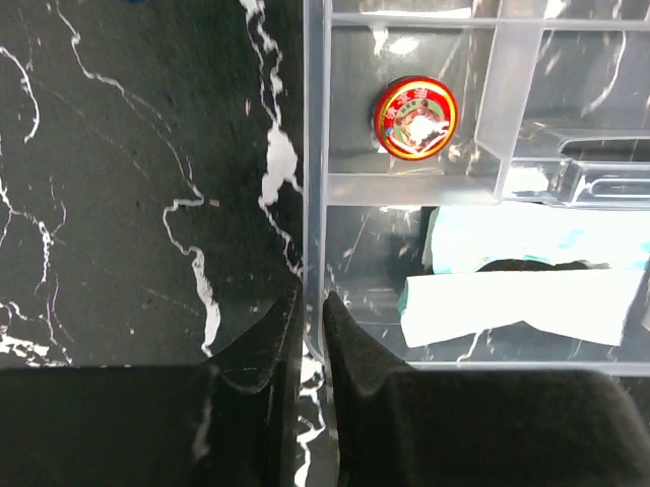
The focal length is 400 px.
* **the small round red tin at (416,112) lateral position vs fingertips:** right by 3.2 cm
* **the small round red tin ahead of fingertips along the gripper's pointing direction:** 2.9 cm
